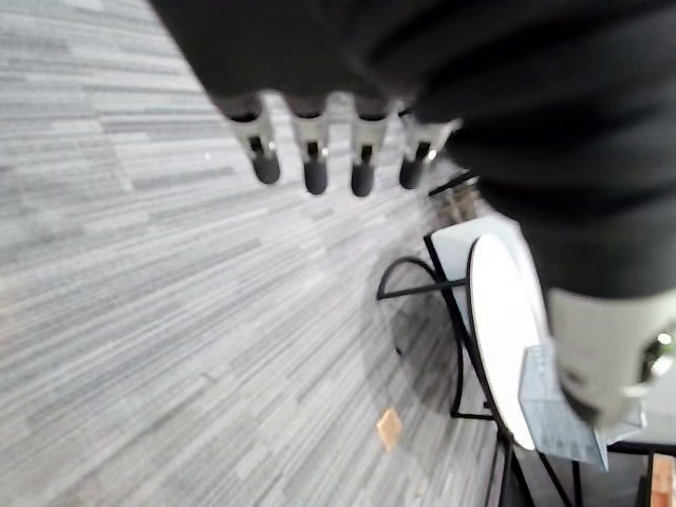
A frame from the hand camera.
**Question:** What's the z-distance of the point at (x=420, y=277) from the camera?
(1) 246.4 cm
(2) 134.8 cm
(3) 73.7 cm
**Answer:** 2

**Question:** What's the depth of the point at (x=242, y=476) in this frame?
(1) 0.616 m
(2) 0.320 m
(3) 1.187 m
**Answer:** 1

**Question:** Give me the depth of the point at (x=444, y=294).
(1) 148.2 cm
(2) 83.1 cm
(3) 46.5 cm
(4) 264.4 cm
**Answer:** 1

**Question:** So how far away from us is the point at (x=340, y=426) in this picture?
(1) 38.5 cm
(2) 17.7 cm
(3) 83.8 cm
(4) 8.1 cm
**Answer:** 3

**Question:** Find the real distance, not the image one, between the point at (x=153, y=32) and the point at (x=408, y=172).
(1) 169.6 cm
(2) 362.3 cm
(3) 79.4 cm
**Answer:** 3

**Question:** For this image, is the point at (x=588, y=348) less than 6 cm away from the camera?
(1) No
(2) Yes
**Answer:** 1

